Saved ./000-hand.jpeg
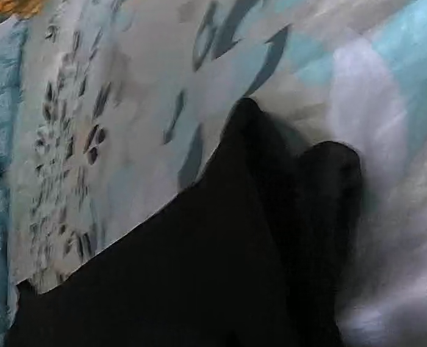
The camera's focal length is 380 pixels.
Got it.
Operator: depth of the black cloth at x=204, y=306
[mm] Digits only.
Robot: 131
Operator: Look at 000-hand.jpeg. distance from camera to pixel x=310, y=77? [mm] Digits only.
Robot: 124
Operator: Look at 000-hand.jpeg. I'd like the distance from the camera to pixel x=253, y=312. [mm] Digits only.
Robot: 112
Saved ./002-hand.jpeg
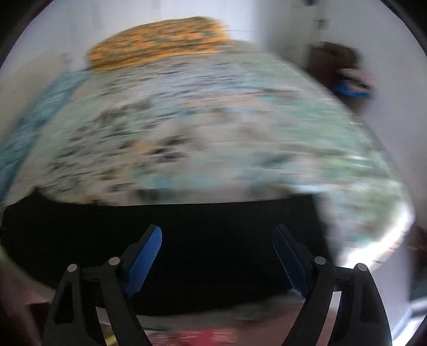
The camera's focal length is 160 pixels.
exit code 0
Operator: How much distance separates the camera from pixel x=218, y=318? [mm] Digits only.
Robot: 150
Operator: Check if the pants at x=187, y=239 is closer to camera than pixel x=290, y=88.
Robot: yes
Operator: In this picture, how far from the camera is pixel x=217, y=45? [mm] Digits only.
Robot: 738
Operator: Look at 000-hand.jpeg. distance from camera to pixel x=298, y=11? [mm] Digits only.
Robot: 134
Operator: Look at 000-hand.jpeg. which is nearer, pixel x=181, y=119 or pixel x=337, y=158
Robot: pixel x=337, y=158
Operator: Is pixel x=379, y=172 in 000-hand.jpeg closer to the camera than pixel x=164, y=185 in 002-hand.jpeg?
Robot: yes
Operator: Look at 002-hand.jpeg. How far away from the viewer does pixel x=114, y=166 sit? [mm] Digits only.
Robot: 297
